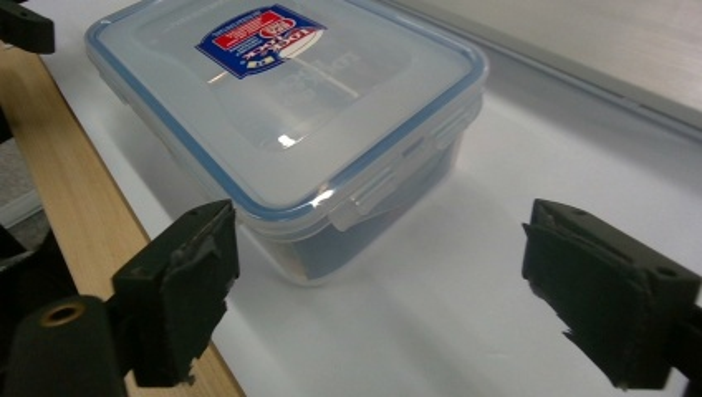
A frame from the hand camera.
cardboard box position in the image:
Can't see any cardboard box.
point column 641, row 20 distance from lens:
24.2 cm.
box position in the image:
column 290, row 106
